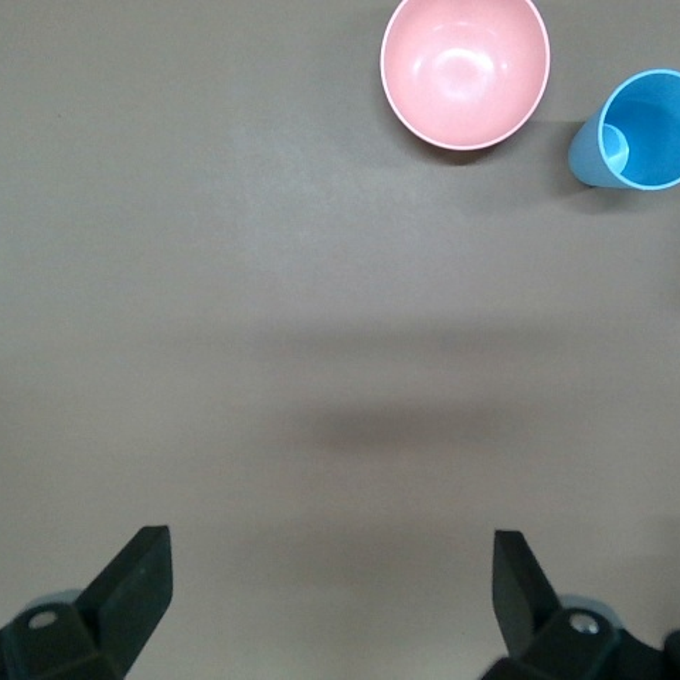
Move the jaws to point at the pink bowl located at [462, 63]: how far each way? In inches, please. right by 3.6; up by 10.3
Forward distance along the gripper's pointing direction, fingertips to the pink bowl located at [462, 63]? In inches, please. 13.2
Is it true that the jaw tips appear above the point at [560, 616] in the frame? yes
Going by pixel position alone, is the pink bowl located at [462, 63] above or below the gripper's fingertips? above
